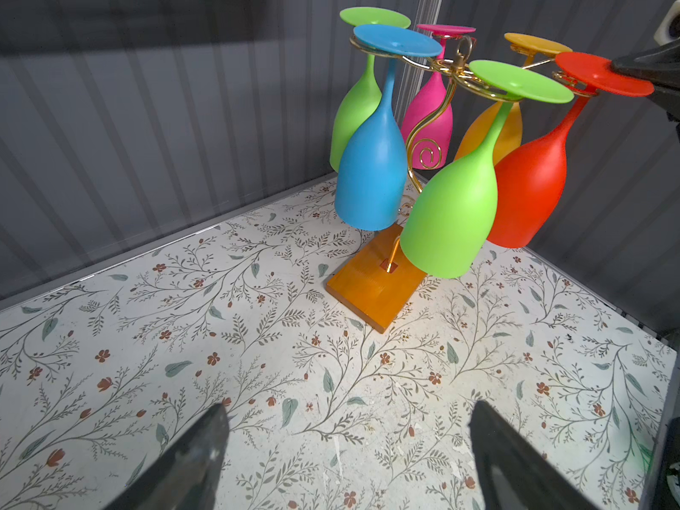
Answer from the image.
Question: Need depth of point (432,151) from the camera.
A. 78.7 centimeters
B. 13.2 centimeters
C. 43.4 centimeters
D. 23.9 centimeters
Answer: C. 43.4 centimeters

Question: Is it point (184,105) or point (186,182) that's farther from the camera?
A. point (184,105)
B. point (186,182)
Answer: B. point (186,182)

Question: At what distance from the camera does point (252,204) appear?
A. 137.9 centimeters
B. 63.7 centimeters
Answer: B. 63.7 centimeters

